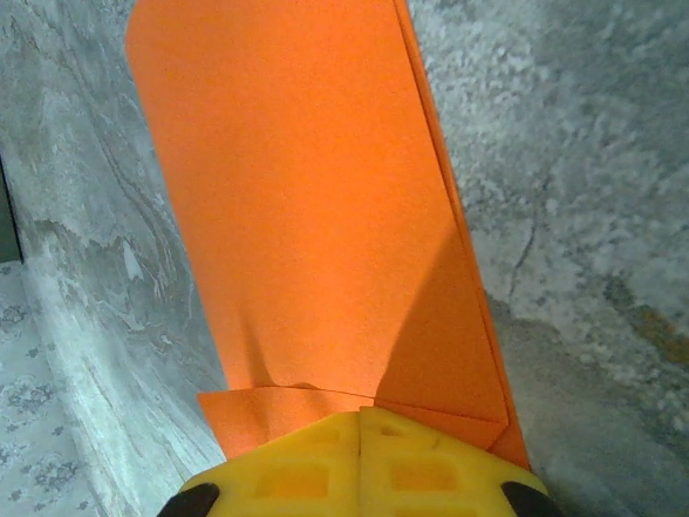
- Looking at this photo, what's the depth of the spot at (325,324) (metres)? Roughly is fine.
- 0.10 m.
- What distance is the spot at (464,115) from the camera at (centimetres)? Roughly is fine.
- 6 cm.
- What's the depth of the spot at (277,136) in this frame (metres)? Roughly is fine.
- 0.09 m.
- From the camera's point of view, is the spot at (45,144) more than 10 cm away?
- Yep.
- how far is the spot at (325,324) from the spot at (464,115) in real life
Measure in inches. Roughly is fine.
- 2 in.
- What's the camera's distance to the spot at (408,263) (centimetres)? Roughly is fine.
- 7 cm.
